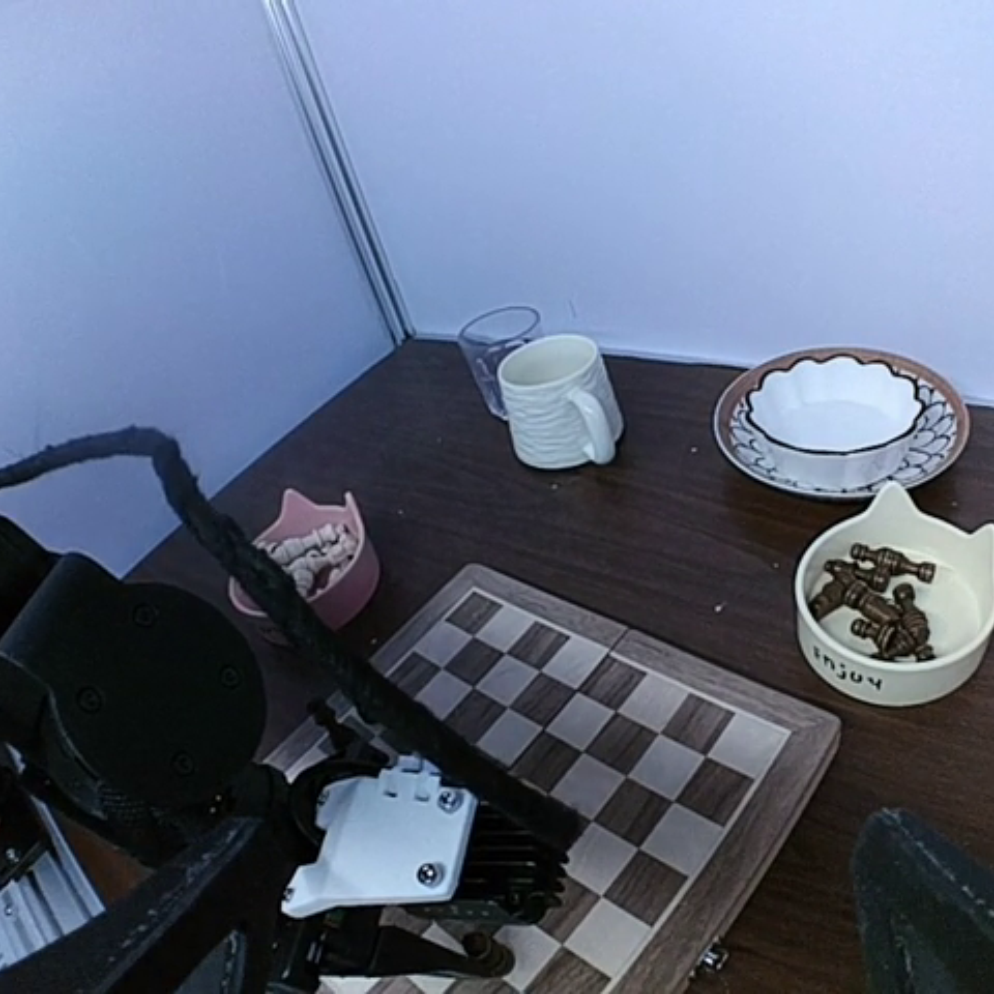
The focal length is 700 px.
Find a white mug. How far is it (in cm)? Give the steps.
Location: (562, 413)
Edges: (508, 414), (611, 392)
Size in the image = √((611 - 508)² + (414 - 392)²) = 105 px
Physical size ≈ 9.0 cm
Depth = focal length × physical size / size in the image = 700 × 9.0 / 105 = 60.0 cm
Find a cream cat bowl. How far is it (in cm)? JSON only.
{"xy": [963, 599], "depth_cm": 38.4}
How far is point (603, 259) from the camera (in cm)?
72.2
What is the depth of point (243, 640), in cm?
17.0
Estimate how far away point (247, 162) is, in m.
0.75
